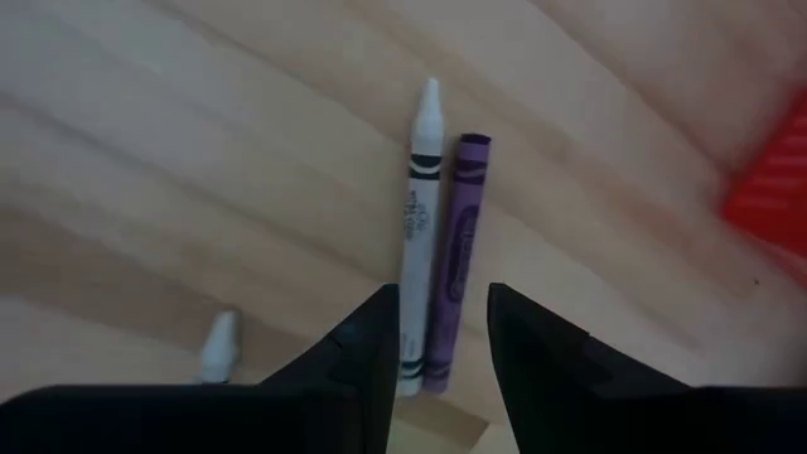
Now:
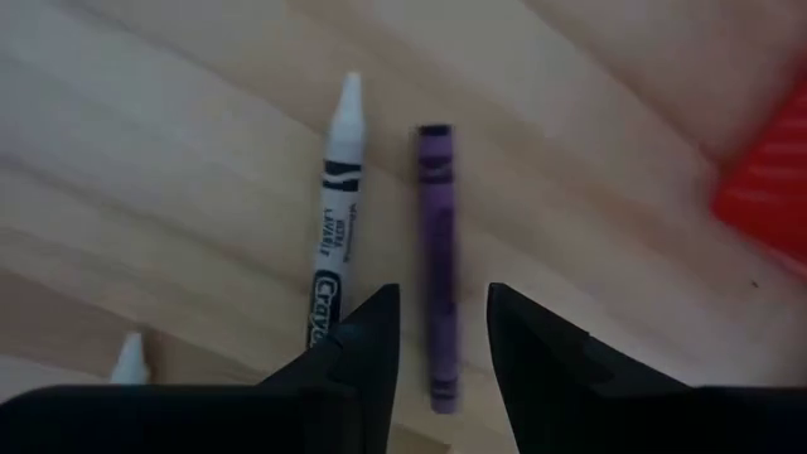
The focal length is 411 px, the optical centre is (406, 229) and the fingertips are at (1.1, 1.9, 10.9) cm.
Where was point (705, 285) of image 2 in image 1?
[713, 281]
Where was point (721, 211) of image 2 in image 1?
[730, 214]
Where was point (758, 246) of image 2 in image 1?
[764, 247]
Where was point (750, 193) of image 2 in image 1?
[755, 199]
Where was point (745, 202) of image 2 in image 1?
[754, 207]
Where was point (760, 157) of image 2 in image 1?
[766, 167]
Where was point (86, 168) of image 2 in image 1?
[185, 163]
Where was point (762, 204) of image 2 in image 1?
[765, 209]
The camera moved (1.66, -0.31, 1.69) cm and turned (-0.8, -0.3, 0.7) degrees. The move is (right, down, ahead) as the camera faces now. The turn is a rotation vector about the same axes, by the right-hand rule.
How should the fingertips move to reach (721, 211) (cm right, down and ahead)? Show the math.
In image 1: (730, 214)
Lens distortion: small, but the point shifts too little to triangulate reliably
Estimated depth ≈ 11.5 cm
Right of the camera = (x - centre x) · depth / focal length = (721 - 406) · 11.5 / 411 = 8.8 cm
Down from the camera = (y - centre y) · depth / focal length = (211 - 229) · 11.5 / 411 = -0.5 cm
Offset = (right, down, depth) - fingertips = (8.8, -0.5, 11.5) - (1.1, 1.9, 10.9) = (7.7, -2.4, 0.6) cm
Between the fingers? no
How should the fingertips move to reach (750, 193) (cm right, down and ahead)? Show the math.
In image 1: (755, 199)
Lens distortion: small
Without the rotation = (755, 199) rotated by (0.8, 0.3, -0.7) degrees = (759, 189)
Disparity in x = 759 - 750 = 9 px, too small to triangulate
Estimated depth ≈ 11.0 cm
Right of the camera = (x - centre x) · depth / focal length = (750 - 406) · 11.0 / 411 = 9.2 cm
Down from the camera = (y - centre y) · depth / focal length = (193 - 229) · 11.0 / 411 = -1.0 cm
Offset = (right, down, depth) - fingertips = (9.2, -1.0, 11.0) - (1.1, 1.9, 10.9) = (8.1, -2.9, 0.1) cm
Between the fingers? no
